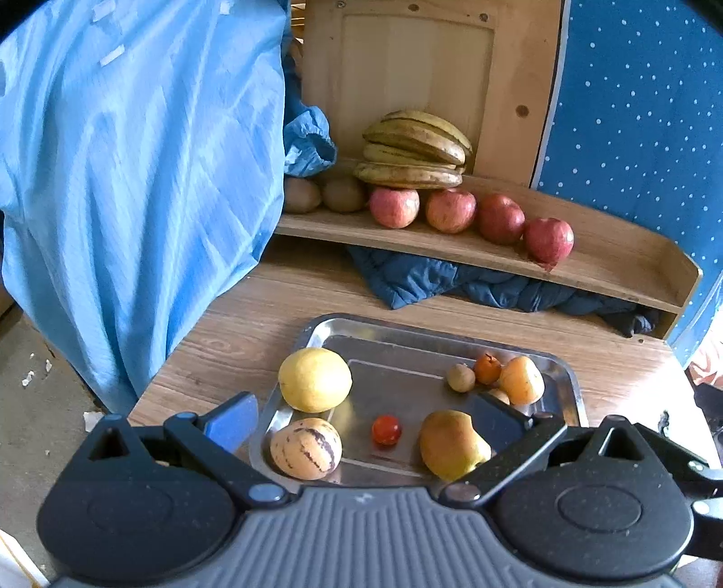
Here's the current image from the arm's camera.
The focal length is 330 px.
Prompt: How wide does the hand have to open to take the yellow round fruit seen at column 315, row 376 in mm?
Response: 58

Prompt: Do you think the silver-grey metal tray seen at column 397, row 364 or the yellow round fruit seen at column 315, row 376 is closer to the camera?
Response: yellow round fruit

Prompt: What's the 3D distance the yellow round fruit seen at column 315, row 376 to the silver-grey metal tray seen at column 397, row 364 in mm?
Response: 110

